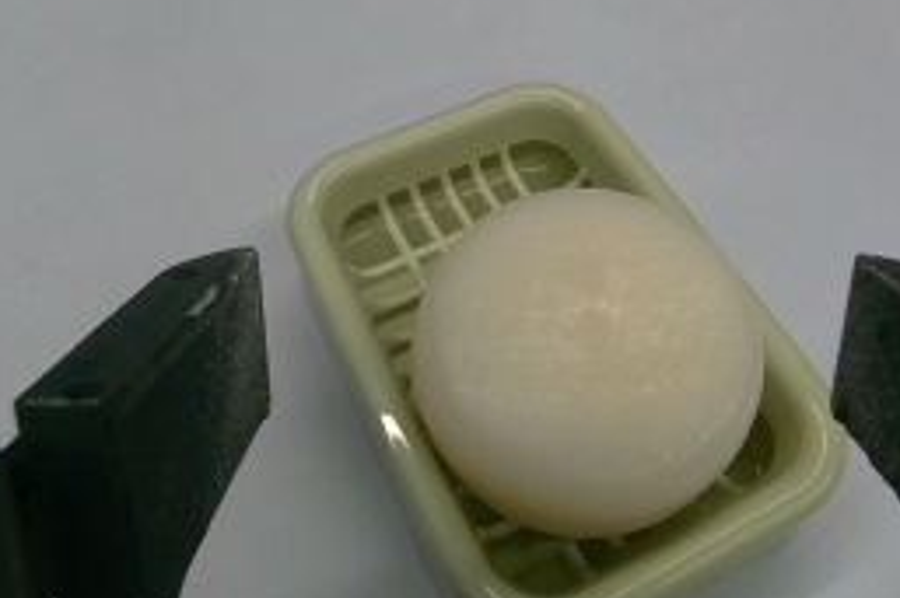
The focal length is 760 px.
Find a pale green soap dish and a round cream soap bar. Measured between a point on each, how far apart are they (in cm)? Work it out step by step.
Pale green soap dish: at (544, 592), depth ~ 14.5 cm
Round cream soap bar: at (586, 358), depth ~ 13.4 cm
Offset across the image ~ 4.7 cm
Depth offset = 14.5 - 13.4 = 1.1 cm
Total distance = sqrt(offset across the image**2 + depth offset**2) = sqrt(4.7**2 + 1.1**2) = 4.8 cm
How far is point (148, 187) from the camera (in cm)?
22.0
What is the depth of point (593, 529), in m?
0.14
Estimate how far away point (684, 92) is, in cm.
24.1
